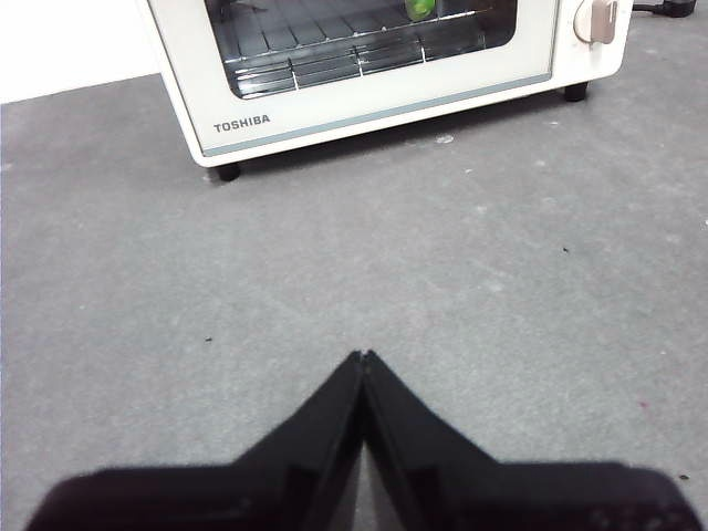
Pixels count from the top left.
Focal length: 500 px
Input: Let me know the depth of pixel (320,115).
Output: About 39.0 cm
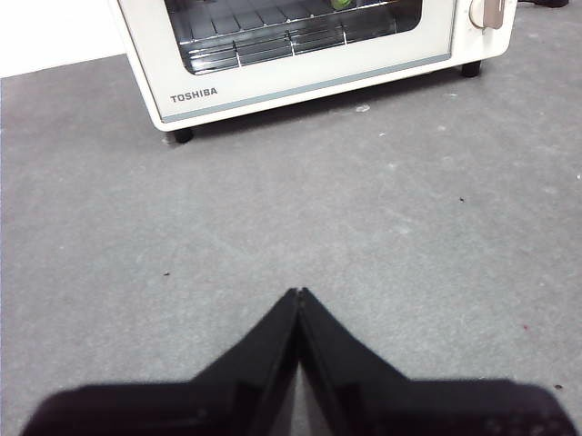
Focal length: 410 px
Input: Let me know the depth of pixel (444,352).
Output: About 21.7 cm
